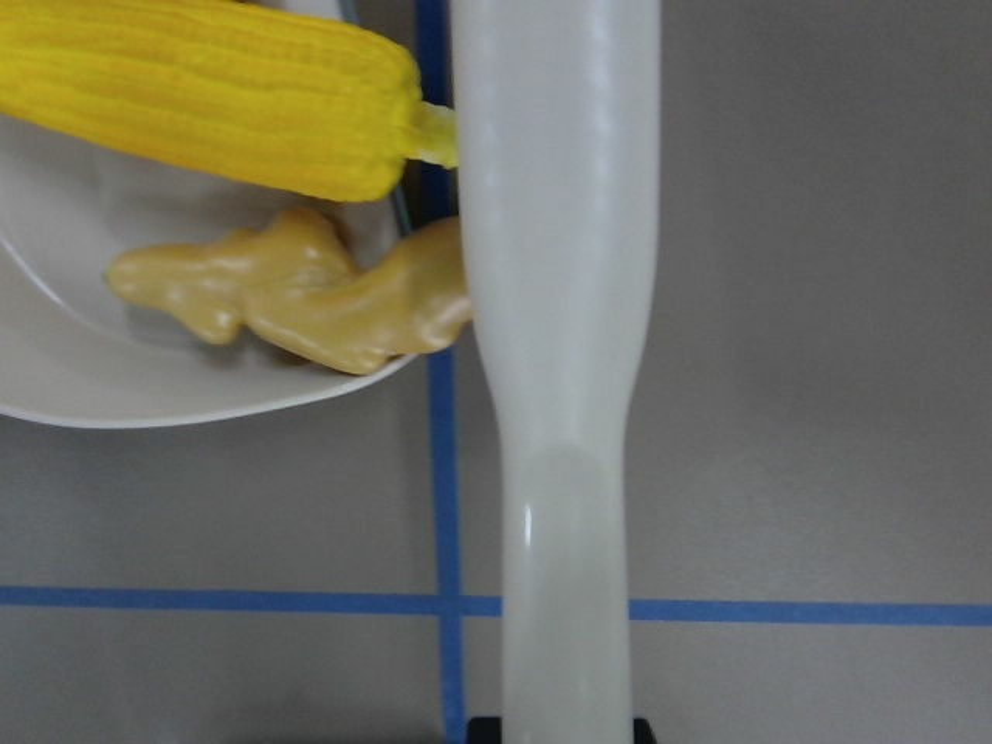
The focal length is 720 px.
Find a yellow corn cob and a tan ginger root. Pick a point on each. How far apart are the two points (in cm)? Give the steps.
Yellow corn cob: pixel (276, 99), depth ≈ 20.0 cm
Tan ginger root: pixel (287, 282), depth ≈ 23.0 cm
Offset across the image ≈ 4.8 cm
Depth offset = 23.0 − 20.0 = 3.0 cm
Straight-line distance = √(offset across the image² + depth offset²) = √(4.8² + 3.0²) = 5.7 cm
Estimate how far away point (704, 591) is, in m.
0.292
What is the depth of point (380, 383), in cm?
27.5
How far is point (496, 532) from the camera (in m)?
0.291
